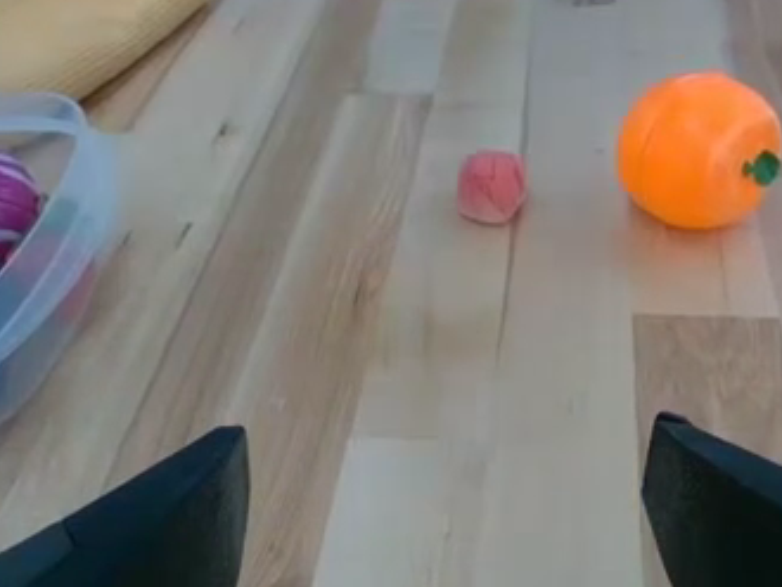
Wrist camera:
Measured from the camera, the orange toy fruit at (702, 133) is 26.1 cm away.
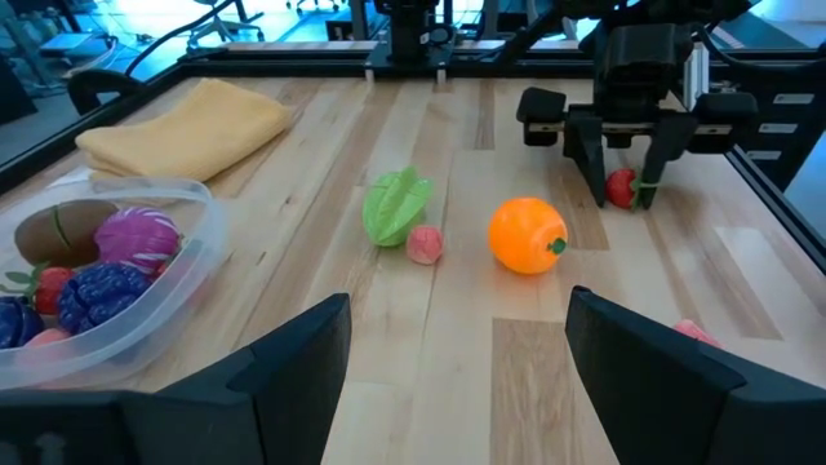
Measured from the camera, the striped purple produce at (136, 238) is 28.8 cm away.
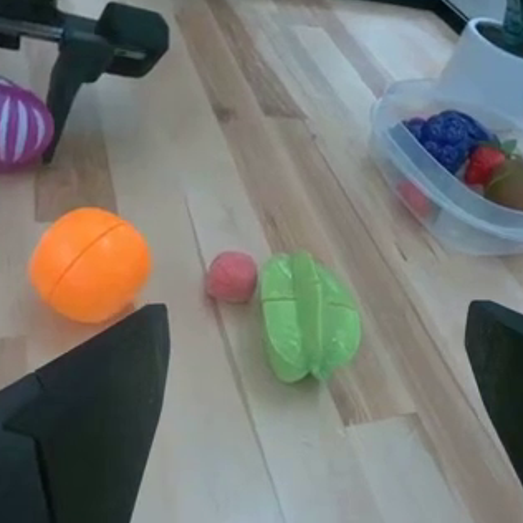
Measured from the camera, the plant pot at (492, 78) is 50.7 cm away.
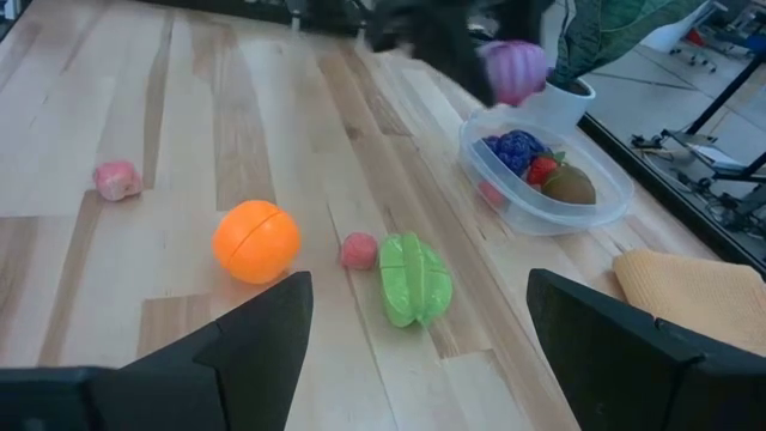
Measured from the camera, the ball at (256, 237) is 23.2 cm away.
